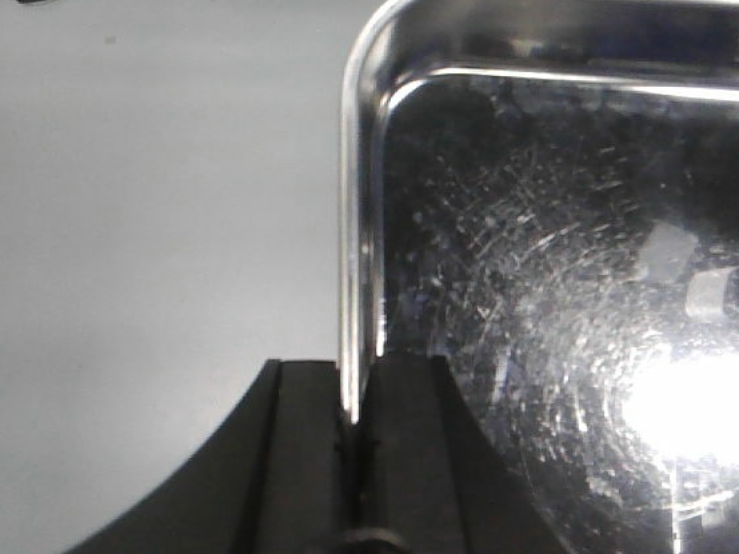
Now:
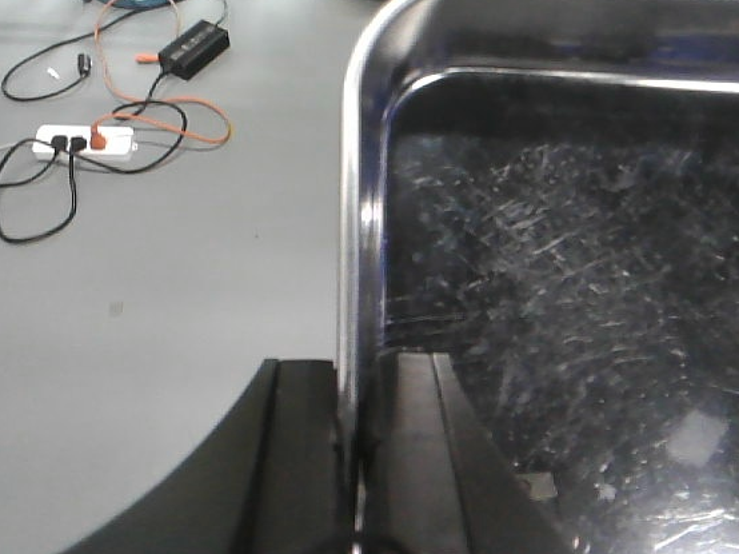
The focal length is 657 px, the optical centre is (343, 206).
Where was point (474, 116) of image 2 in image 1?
moved
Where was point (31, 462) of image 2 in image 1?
[20, 320]
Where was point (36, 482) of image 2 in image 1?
[25, 338]
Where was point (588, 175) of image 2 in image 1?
moved
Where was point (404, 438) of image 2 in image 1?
on the gripper
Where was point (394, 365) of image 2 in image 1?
on the gripper
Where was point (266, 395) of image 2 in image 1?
on the gripper
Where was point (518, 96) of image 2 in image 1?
moved
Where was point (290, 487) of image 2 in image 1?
on the gripper
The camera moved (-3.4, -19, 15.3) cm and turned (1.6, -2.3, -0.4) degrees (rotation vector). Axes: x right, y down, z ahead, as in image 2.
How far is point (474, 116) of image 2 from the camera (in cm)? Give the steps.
Match in image 1: it moved, so can't triangulate
Depth by eye ≈ 17.5 cm
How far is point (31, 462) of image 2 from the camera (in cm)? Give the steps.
Match in image 1: (20, 320)
Lens distortion: small
Corrected for the turn = (20, 320) rotated by (-1.6, 2.3, 0.4) degrees = (50, 335)
Disparity in y = 335 - 462 = -127 px
Pixels from centre = 335 - 206 = 129 px
Depth = (focal length · move down - pixels from centre · move ahead) / disparity = (657 · (-19) - 129 · 15.3) / (-127) = (-12483 - 1973.7) / (-127) = -14456.7 / (-127) = 113.8 cm
